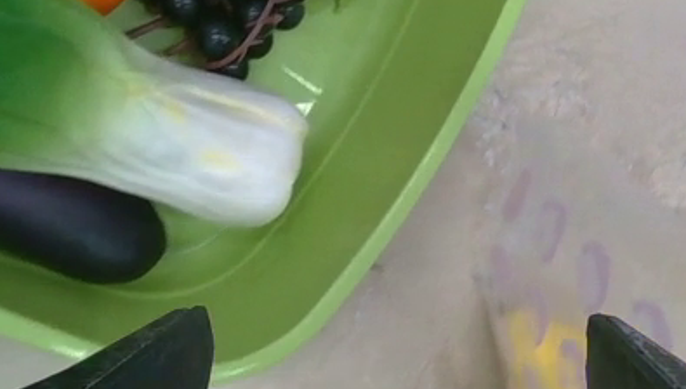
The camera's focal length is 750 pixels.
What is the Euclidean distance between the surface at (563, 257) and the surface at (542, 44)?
about 12.4 cm

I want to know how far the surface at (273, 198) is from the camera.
about 30.3 cm

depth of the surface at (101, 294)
about 30.2 cm

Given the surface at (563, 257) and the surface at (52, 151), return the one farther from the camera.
the surface at (563, 257)

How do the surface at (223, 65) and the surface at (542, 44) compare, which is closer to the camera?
the surface at (223, 65)

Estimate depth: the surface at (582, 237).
about 43.2 cm

